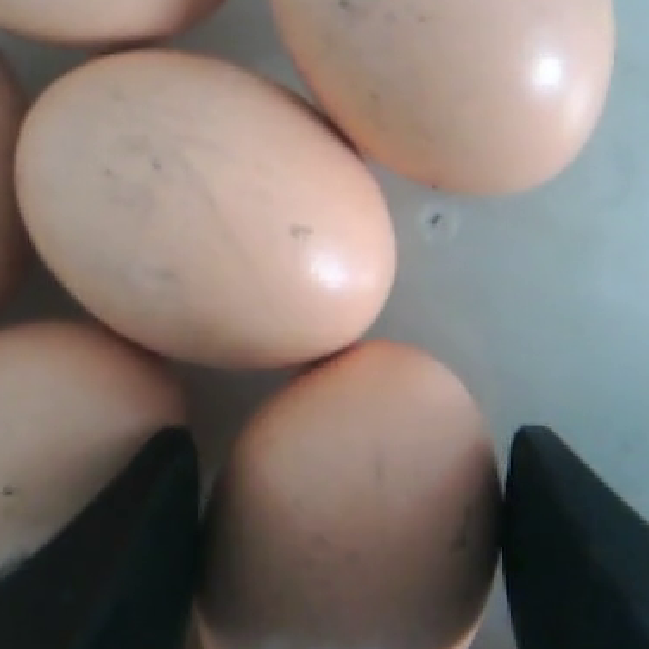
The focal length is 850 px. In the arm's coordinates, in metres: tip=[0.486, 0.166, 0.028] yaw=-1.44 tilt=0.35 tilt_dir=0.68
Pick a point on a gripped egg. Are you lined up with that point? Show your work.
Gripped egg: at (354, 539)
Spot straight below the gripper: (355, 489)
Offset right in the image ~ 0.003 m
Offset up in the image ~ 0.001 m
Image right, in the arm's axes = (cos(yaw), sin(yaw)) = (cos(-1.44), sin(-1.44)) = (0.130, -0.991)
Image up, in the arm's axes = (-sin(yaw), cos(yaw)) = (0.991, 0.130)
Move = offset right * image right + offset up * image up = 0.003 * (0.130, -0.991) + 0.001 * (0.991, 0.130) = (0.001, -0.003) m
Target = tip + move = (0.486, 0.166) + (0.001, -0.003) = (0.487, 0.163) m
Length of the move = sqrt(0.001**2 + (-0.003)**2) = 0.003 m
Lined up (within 0.02 m)? 0.003 < 0.02, so yes
